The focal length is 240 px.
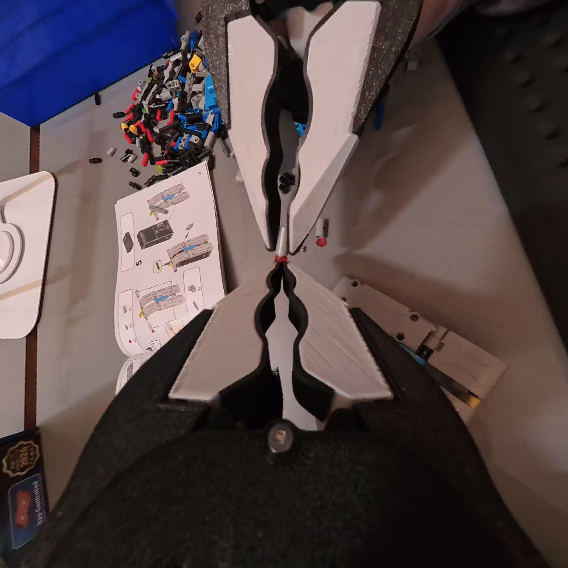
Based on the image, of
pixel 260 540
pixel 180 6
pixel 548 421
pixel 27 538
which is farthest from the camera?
pixel 180 6

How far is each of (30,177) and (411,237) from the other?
49.5 centimetres

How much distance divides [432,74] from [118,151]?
349 millimetres

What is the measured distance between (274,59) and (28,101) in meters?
0.428

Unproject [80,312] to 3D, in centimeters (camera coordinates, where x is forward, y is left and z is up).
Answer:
(28.0, 23.8, -3.3)

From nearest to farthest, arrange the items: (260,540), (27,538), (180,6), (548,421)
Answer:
(260,540), (548,421), (27,538), (180,6)

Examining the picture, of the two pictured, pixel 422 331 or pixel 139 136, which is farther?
pixel 139 136

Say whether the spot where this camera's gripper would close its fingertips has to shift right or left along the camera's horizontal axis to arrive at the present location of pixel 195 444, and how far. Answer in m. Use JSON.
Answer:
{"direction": "left", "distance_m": 0.019}

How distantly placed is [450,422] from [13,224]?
0.507 meters

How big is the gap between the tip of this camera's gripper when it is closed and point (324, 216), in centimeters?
8.5

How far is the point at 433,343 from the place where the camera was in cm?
14.9

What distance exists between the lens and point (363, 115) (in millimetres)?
97

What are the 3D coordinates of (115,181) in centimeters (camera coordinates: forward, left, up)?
(29.4, 20.8, 12.6)

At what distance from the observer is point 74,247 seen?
0.977 ft

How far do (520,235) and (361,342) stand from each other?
176 millimetres

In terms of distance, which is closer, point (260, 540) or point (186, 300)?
point (260, 540)

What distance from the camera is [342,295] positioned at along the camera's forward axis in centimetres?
19.0

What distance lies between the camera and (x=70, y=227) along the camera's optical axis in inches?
12.00

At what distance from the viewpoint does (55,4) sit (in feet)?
0.768

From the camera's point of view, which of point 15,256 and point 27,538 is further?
point 15,256

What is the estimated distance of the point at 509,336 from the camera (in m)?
0.165

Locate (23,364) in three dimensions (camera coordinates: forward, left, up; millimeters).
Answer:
(293, 320, -99)

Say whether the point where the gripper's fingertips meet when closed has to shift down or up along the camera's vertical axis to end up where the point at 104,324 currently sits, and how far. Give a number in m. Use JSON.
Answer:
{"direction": "down", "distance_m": 0.059}

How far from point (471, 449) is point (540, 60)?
261 mm

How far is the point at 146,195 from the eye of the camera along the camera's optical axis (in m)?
0.273

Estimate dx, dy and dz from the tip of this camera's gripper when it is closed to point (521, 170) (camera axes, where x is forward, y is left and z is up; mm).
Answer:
(12, -164, 64)

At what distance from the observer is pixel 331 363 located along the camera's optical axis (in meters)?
0.073
